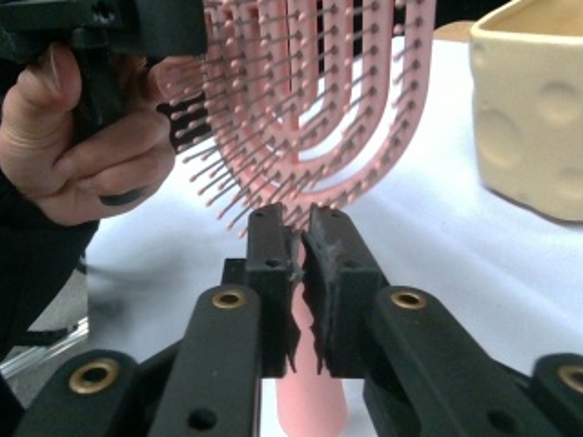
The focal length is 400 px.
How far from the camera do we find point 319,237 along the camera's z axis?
0.092 m

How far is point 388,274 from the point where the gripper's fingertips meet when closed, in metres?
0.162

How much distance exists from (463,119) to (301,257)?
324mm

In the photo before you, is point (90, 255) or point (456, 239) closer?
point (456, 239)

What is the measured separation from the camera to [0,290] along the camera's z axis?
246 mm

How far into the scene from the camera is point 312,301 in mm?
91

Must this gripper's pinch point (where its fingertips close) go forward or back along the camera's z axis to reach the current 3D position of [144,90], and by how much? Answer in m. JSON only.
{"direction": "forward", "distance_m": 0.083}

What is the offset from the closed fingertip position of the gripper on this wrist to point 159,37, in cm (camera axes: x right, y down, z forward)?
(-4.6, -7.1, 2.5)

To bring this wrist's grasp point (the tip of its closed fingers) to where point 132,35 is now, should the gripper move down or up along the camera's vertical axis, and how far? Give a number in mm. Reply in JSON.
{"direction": "up", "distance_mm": 75}

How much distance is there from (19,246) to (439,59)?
470mm

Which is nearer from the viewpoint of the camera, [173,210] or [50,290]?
[50,290]

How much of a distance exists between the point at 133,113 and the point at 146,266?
0.636ft

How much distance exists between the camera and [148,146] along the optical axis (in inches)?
7.69

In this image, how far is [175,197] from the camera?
43.5 cm

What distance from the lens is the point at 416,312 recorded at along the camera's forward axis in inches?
2.74

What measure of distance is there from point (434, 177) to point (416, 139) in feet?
0.202

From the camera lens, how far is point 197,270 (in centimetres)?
32.5

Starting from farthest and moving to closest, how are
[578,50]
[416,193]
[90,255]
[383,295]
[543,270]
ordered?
[90,255] → [416,193] → [543,270] → [578,50] → [383,295]

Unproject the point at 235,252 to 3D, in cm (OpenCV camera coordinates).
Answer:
(-4.6, 2.8, 32.5)

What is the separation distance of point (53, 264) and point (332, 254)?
0.249 m

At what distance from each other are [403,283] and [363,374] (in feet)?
0.584

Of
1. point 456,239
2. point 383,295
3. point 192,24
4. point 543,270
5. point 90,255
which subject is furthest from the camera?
point 90,255

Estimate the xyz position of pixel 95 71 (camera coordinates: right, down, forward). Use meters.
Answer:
(-0.091, -0.069, 0.177)

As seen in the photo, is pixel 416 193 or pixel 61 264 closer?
pixel 61 264

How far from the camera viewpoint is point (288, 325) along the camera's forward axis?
3.13 inches

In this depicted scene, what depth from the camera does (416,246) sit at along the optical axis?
10.61 inches

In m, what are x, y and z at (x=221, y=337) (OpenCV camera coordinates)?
(-0.011, 0.018, 0.060)
